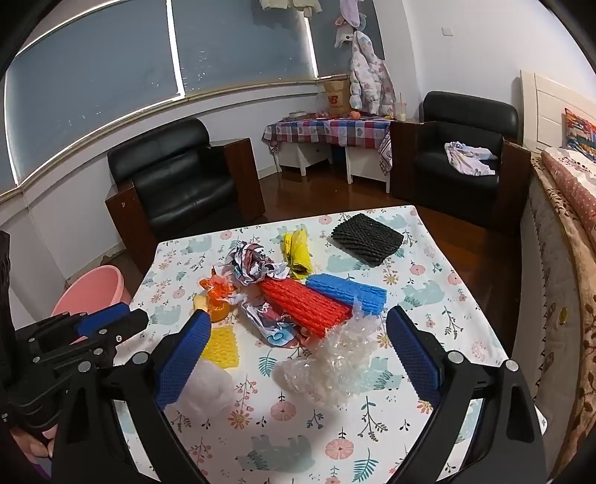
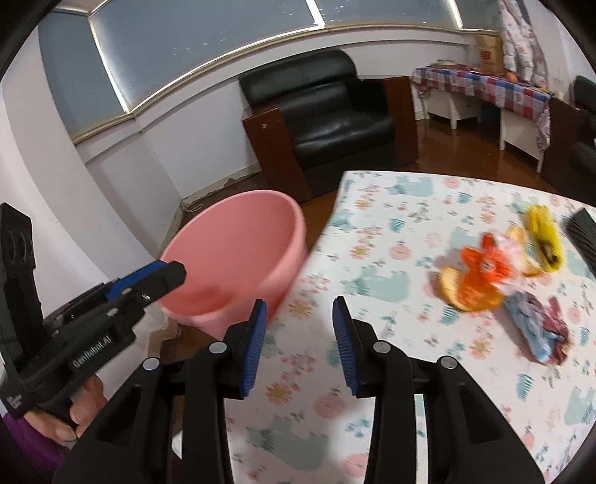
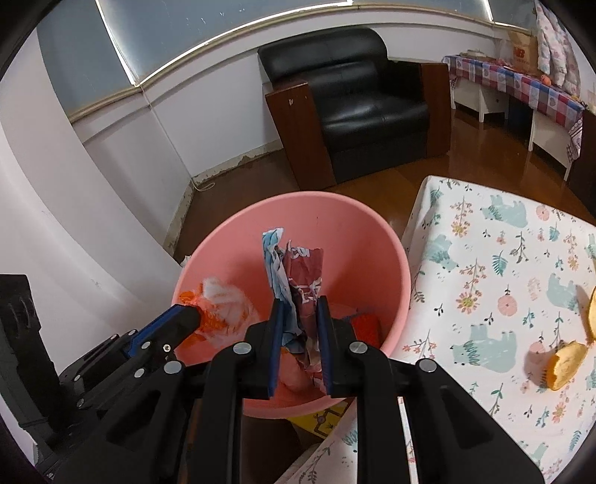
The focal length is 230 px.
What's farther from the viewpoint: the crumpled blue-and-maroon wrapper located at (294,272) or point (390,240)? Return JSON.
{"value": "point (390,240)"}

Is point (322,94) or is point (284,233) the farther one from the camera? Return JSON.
{"value": "point (322,94)"}

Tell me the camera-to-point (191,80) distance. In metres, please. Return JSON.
{"value_m": 1.15}

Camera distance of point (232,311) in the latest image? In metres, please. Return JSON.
{"value_m": 0.16}

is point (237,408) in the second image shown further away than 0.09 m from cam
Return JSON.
{"value": true}

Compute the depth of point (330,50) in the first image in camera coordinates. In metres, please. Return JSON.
{"value_m": 1.83}

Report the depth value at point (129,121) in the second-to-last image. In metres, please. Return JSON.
{"value_m": 1.15}

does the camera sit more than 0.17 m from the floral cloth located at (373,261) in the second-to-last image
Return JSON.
{"value": true}

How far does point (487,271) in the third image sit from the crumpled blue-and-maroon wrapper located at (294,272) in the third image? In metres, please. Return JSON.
{"value_m": 0.19}

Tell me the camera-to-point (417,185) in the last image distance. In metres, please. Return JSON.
{"value_m": 0.97}

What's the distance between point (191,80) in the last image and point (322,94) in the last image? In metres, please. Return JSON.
{"value_m": 0.92}

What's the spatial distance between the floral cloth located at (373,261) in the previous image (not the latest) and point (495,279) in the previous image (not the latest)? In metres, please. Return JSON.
{"value_m": 0.13}

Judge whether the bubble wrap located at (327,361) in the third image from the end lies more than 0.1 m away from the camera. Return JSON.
{"value": true}

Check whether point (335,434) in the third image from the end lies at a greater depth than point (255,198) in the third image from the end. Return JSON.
{"value": false}

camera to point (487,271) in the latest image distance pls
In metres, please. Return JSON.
{"value_m": 0.16}

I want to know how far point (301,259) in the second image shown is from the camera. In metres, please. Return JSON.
{"value_m": 0.25}

